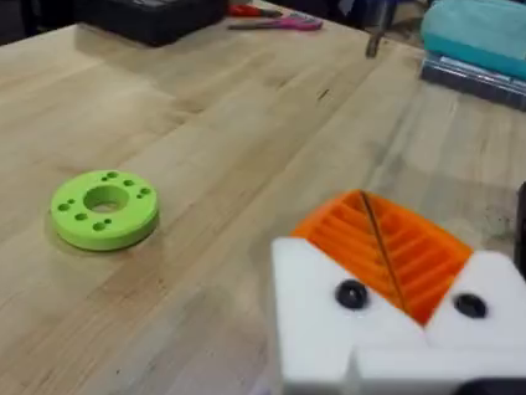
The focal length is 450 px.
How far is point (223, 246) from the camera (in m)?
0.392
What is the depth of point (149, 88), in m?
0.599
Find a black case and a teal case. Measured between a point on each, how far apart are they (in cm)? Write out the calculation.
Black case: pixel (151, 8), depth ≈ 67.4 cm
Teal case: pixel (496, 34), depth ≈ 72.4 cm
Offset across the image ≈ 54.2 cm
Depth offset = 72.4 - 67.4 = 5.0 cm
Distance = √(offset across the image² + depth offset²) = √(54.2² + 5.0²) = 54.4 cm
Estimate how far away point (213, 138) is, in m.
0.525
